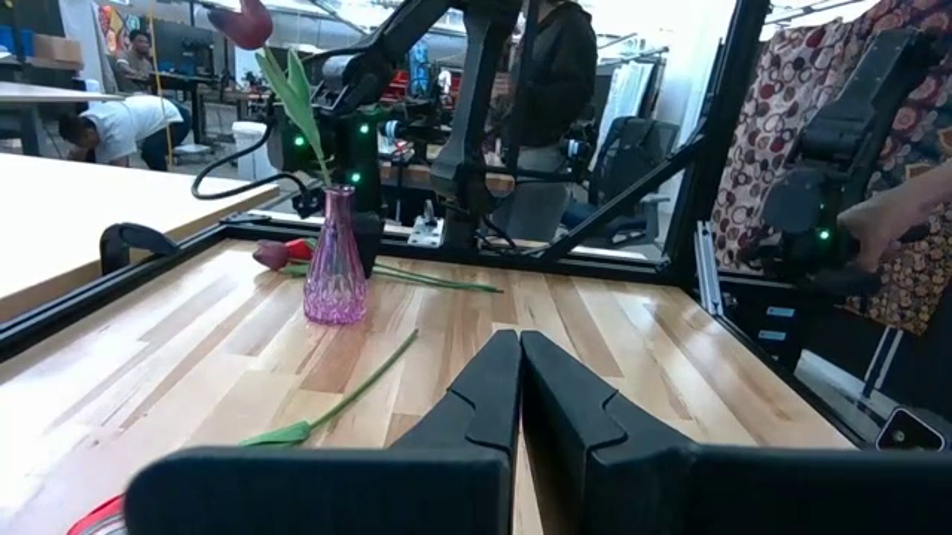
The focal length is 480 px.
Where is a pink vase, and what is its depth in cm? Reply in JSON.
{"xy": [335, 287], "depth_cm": 52.3}
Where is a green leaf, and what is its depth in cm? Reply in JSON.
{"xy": [292, 436], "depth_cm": 35.3}
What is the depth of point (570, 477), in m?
0.068
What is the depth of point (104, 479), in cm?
30.1
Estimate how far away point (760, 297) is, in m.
0.778
